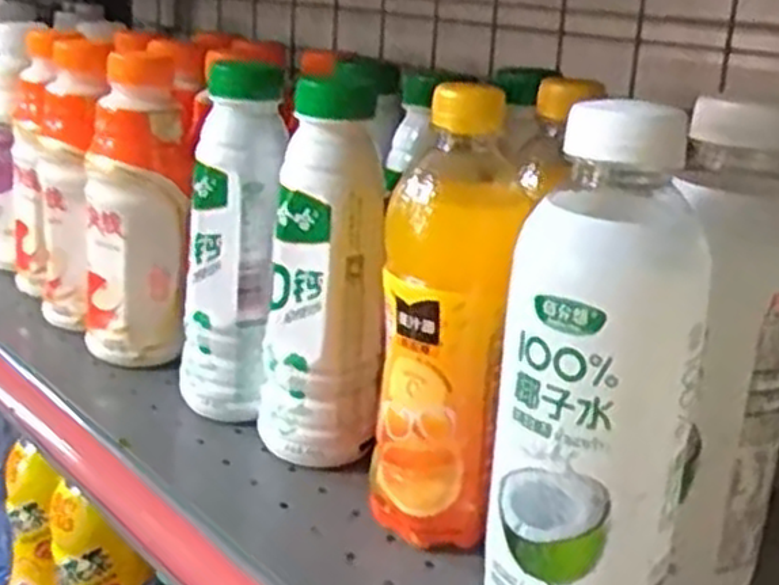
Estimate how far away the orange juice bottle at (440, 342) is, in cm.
42.2
